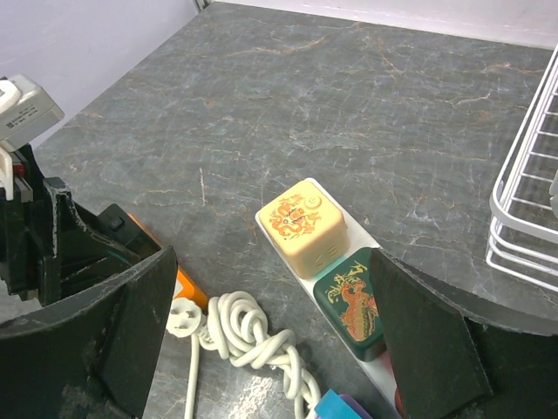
If you cropped rows off the top of the photo one at a time, which of the white power strip or the green cube located at (343, 294) would disappear first?

the green cube

Which way should the camera pan to push the white power strip further from the centre of the view, left or right?

left

Where would you grab the white power strip, its right or left side, to pull it in toward the middle of the image?

left

If you pan a magnifier downward starting at the photo's top edge, which of the white power strip or the yellow cube located at (301, 220) does it pass over first?

the yellow cube

